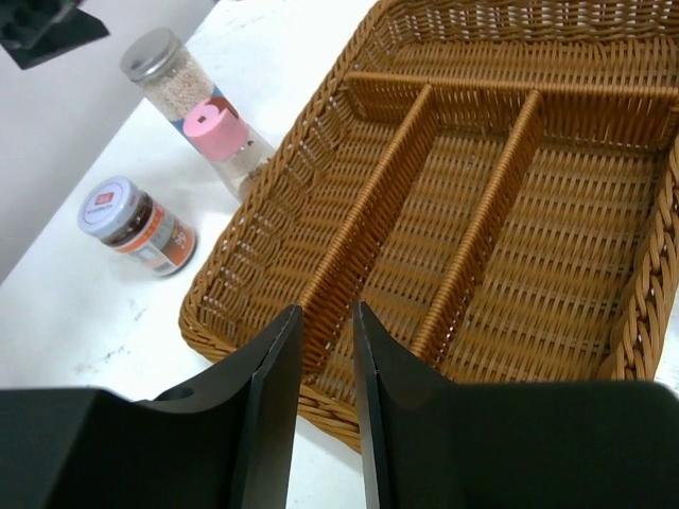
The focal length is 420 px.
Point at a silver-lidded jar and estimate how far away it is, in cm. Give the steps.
Position in the image: (156, 63)
Edges: (148, 97), (192, 56)
Apparent span = sqrt((192 - 148)^2 + (97 - 56)^2) = 60 px
Real span ≈ 5.5 cm
Distance from the camera = focal length * real span / apparent span = 420 * 5.5 / 60 = 38.5 cm
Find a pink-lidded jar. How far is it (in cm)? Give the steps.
Position in the image: (218, 132)
Edges: (210, 161), (249, 125)
Apparent span = sqrt((249 - 210)^2 + (161 - 125)^2) = 53 px
Real span ≈ 4.7 cm
Distance from the camera = focal length * real span / apparent span = 420 * 4.7 / 53 = 37.2 cm
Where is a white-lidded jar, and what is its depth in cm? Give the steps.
Position in the image: (119, 214)
Edges: (123, 252), (154, 200)
Apparent span = sqrt((154 - 123)^2 + (252 - 200)^2) = 61 px
Real span ≈ 5.6 cm
Distance from the camera = focal length * real span / apparent span = 420 * 5.6 / 61 = 38.6 cm
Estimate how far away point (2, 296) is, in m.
0.545
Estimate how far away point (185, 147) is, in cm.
54.2
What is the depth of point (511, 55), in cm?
38.1
